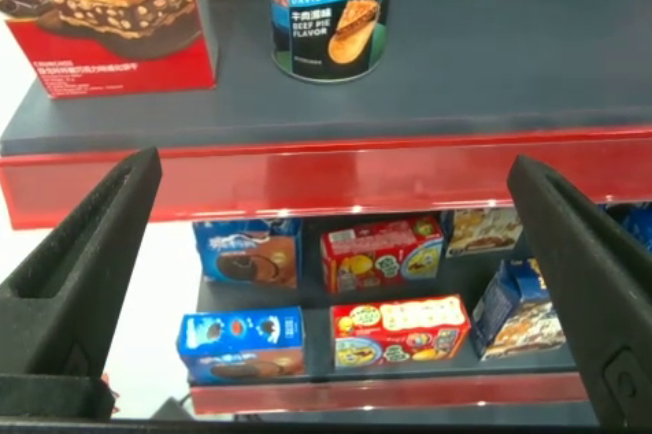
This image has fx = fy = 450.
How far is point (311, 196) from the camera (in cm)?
23.4
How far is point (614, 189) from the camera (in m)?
0.233
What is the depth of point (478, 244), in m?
0.594
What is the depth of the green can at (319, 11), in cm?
22.9
